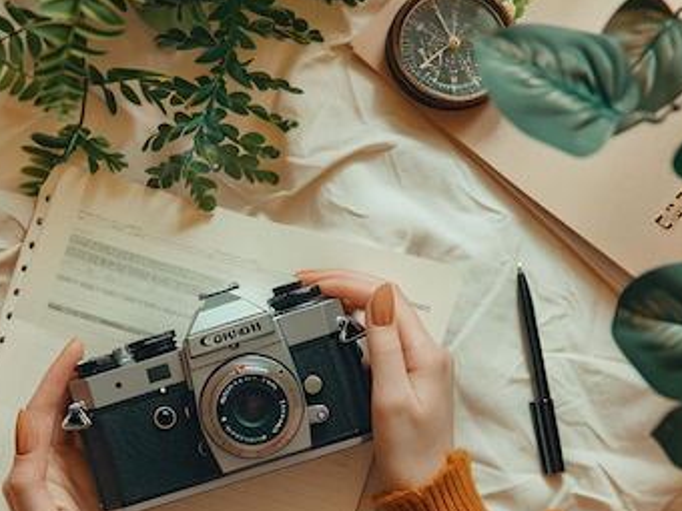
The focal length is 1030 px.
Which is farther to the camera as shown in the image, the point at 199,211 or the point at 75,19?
the point at 199,211

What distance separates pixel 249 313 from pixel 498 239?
0.23 metres

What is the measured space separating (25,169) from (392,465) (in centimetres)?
37

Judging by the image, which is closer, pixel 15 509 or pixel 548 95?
pixel 548 95

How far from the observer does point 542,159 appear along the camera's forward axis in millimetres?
850

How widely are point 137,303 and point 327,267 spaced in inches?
6.2

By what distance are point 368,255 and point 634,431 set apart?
26 cm

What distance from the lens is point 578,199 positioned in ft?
2.77

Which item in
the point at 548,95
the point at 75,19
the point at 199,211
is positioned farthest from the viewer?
the point at 199,211

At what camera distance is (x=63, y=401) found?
755 mm

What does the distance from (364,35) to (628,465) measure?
407 millimetres

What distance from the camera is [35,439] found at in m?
0.73

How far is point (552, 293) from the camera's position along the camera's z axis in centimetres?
86

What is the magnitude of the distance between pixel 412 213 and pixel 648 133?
196 millimetres

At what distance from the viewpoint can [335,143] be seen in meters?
0.85

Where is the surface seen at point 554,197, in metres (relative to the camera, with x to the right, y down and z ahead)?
(0.17, -0.05, 0.85)

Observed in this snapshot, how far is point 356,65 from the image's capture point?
33.8 inches

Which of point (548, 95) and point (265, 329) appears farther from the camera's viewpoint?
point (265, 329)

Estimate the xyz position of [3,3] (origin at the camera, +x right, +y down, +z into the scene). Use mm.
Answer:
(-273, -204, 820)

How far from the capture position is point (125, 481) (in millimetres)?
754

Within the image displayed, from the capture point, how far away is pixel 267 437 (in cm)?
74

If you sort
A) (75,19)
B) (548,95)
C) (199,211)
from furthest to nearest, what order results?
(199,211) > (75,19) > (548,95)

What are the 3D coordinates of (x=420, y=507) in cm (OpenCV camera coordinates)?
(6, 19, 77)
